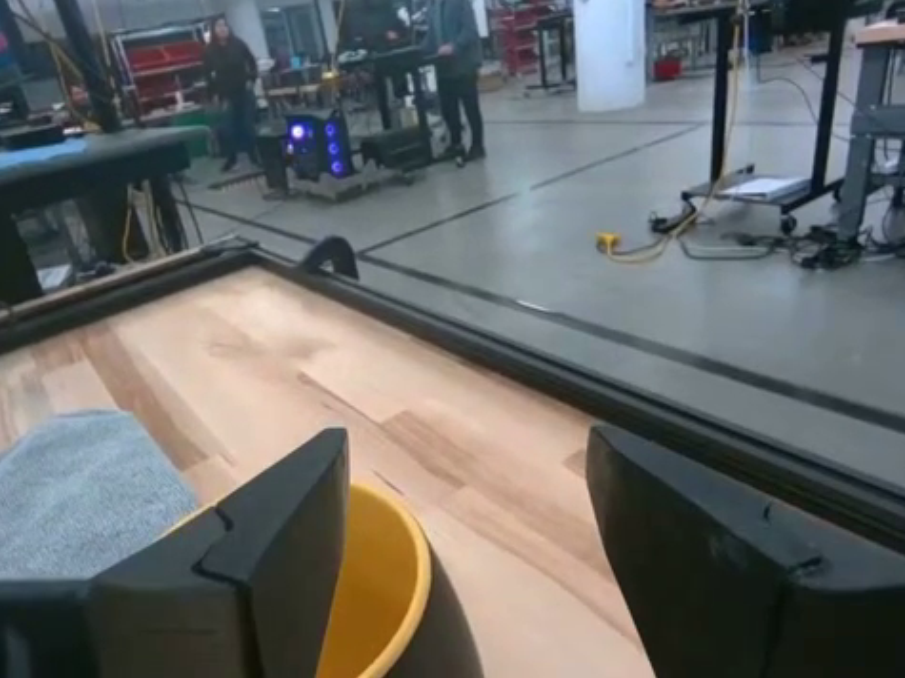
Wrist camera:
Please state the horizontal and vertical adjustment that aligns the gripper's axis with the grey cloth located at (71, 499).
204 millimetres left, 153 millimetres down.
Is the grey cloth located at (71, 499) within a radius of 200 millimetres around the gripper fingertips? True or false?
False.
